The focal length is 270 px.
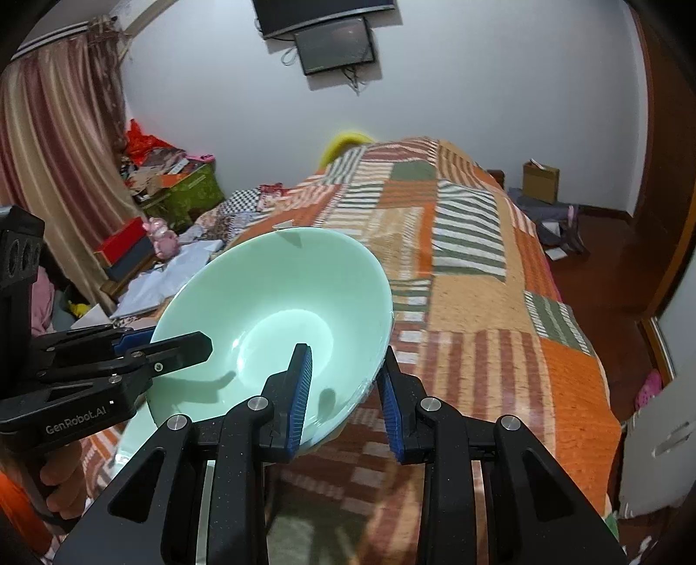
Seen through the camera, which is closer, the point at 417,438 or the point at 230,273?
the point at 417,438

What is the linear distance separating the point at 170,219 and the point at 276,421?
1.817 m

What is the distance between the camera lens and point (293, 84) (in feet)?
3.954

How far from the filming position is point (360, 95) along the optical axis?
120.5 centimetres

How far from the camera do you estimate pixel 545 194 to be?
3.382 ft

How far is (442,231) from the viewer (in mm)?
396

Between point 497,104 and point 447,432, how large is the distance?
5.428ft

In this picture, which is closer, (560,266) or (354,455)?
(354,455)

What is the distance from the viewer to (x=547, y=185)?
990mm

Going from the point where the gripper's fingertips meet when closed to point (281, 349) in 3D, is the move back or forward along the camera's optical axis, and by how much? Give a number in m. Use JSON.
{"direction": "forward", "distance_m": 0.040}

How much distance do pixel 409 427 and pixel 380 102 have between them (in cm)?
157.4

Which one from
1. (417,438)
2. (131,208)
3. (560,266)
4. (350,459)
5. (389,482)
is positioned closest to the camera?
(417,438)

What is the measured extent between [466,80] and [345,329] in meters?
1.559

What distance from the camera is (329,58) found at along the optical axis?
101.3 cm

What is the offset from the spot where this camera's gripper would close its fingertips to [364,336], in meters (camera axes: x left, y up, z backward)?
(-0.011, 0.013, -0.002)

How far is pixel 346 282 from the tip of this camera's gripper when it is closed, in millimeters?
45

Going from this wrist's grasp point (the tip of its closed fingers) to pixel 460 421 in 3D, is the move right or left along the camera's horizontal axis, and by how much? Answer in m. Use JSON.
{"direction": "right", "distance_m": 0.034}

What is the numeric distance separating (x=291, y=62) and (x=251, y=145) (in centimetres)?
62.2

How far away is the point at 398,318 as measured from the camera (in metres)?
0.278

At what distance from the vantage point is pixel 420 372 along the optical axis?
0.226 metres

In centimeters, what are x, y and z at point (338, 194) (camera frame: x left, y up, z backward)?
(0.4, 20.2, -55.2)

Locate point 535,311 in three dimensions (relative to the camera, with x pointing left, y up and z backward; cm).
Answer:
(-22.4, -2.6, -25.0)

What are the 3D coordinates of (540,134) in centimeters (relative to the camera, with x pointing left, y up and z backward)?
(-116.9, 90.4, -105.1)

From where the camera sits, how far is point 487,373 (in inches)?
7.74

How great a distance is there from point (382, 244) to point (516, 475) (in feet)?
1.203

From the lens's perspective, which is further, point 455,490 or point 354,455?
point 354,455

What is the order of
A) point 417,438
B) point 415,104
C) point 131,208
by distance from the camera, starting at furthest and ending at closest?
point 131,208 > point 415,104 > point 417,438
